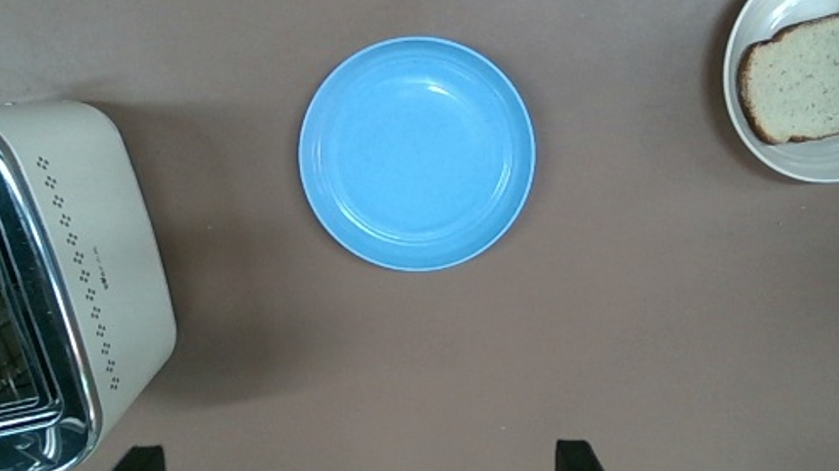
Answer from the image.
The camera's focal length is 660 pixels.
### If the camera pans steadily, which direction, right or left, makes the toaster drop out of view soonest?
right

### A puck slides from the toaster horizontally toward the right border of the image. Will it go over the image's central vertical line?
yes

